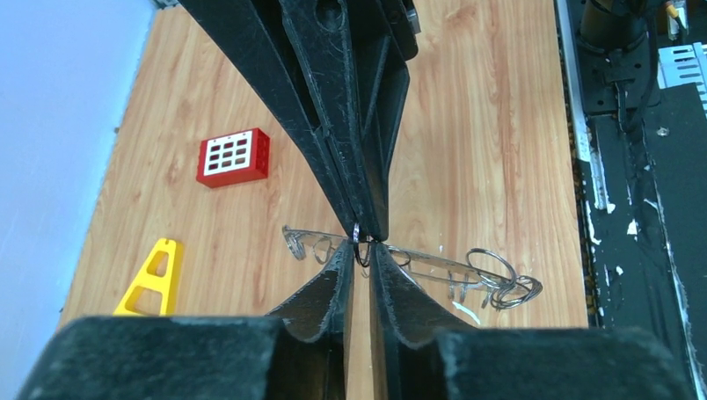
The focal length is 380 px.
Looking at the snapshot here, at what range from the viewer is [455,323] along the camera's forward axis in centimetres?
7.5

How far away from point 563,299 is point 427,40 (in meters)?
0.365

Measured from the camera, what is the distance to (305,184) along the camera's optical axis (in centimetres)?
50.6

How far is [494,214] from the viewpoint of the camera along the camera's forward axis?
0.407 meters

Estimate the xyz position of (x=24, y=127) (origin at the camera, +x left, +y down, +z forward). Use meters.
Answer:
(0.485, -0.108, 0.572)

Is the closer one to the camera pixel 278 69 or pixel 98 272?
pixel 278 69

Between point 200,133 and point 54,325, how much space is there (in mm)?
370

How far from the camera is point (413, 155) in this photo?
46.6 centimetres

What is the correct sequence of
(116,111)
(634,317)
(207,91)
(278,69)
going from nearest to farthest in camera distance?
(278,69) → (634,317) → (207,91) → (116,111)

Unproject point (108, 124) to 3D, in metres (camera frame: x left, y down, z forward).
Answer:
(0.439, -0.136, 0.692)

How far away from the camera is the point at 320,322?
0.074 m

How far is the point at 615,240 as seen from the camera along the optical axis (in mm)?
358

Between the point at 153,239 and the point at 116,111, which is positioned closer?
the point at 153,239

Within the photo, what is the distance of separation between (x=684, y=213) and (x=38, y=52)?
866mm

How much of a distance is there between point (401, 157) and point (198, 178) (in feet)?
0.927

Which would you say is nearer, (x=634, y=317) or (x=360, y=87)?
(x=360, y=87)

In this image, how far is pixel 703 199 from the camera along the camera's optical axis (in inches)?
13.42

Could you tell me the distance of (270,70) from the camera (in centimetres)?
12.3

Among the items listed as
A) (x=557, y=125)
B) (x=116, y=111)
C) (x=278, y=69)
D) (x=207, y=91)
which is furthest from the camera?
(x=116, y=111)

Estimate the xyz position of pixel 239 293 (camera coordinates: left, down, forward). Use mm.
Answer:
(144, 118, 486)

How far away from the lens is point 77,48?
65.0cm

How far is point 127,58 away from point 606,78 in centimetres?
79.1

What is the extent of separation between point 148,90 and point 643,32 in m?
0.743
